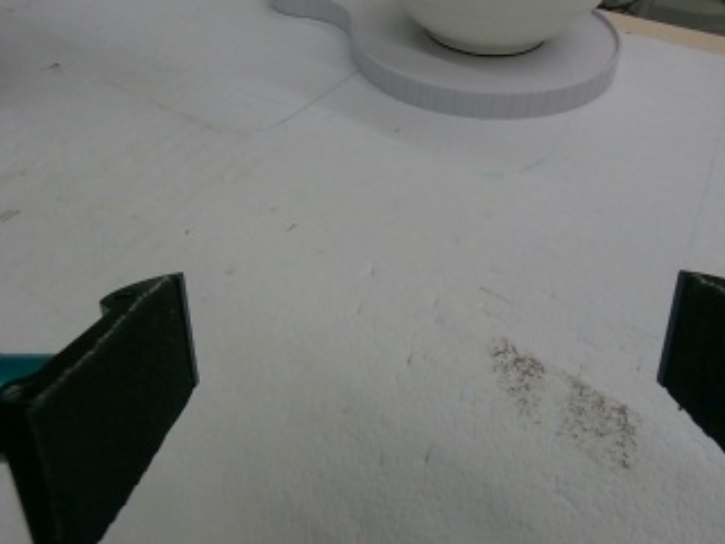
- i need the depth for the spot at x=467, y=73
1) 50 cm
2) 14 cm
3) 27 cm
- 3
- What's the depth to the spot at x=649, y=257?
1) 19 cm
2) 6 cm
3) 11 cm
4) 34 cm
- 1
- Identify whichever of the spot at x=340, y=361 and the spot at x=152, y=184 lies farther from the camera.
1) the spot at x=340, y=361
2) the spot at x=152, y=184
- 2
